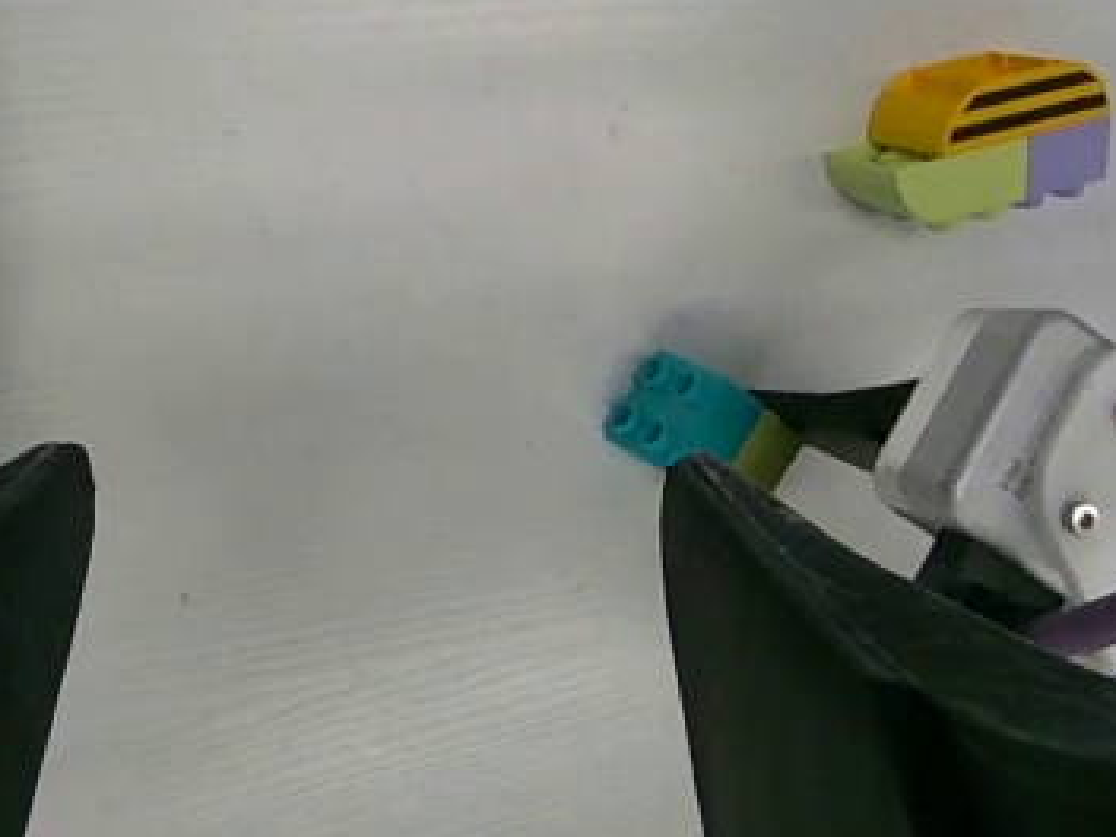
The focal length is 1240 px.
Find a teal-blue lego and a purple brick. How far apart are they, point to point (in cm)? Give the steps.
Teal-blue lego: at (683, 410), depth ≈ 34.7 cm
Purple brick: at (1070, 156), depth ≈ 35.9 cm
Difference in the image plane ≈ 13.7 cm
Depth difference = 35.9 - 34.7 = 1.2 cm
Total distance = √(difference in the image plane² + depth difference²) = √(13.7² + 1.2²) = 13.8 cm
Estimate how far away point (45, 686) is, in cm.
13.4
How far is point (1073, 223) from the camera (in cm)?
41.0
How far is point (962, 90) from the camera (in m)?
0.34
